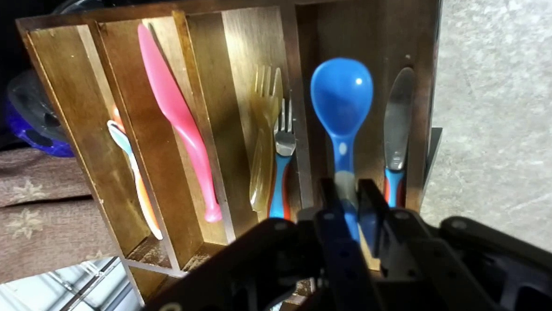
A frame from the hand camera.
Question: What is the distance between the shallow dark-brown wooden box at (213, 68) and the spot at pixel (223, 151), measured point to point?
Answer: about 6.1 cm

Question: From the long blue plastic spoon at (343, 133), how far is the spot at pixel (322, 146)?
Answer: about 7.8 cm

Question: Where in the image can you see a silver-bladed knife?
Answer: (399, 121)

